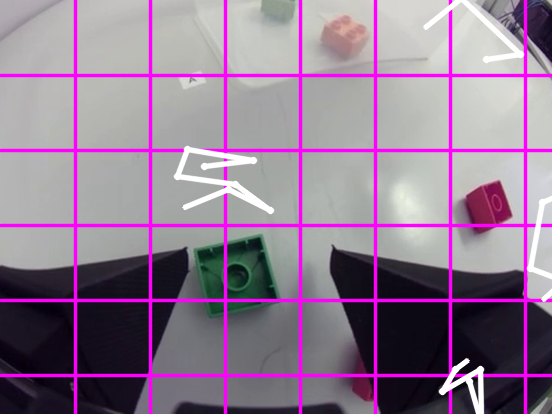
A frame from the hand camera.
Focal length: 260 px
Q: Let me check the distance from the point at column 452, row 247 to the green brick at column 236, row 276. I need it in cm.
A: 14.4cm
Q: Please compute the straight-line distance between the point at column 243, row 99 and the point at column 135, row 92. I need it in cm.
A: 8.4cm
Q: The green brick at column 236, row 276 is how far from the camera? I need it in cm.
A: 11.3cm
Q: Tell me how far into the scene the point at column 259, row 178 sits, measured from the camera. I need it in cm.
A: 14.8cm
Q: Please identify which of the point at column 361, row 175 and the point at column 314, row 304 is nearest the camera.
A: The point at column 314, row 304
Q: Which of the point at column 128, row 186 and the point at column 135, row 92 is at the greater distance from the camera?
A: The point at column 135, row 92
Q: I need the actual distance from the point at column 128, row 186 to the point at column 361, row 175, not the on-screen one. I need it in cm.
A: 14.4cm
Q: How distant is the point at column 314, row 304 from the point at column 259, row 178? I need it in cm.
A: 7.6cm
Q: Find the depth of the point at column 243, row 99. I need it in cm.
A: 16.7cm
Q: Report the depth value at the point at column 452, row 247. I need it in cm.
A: 14.9cm
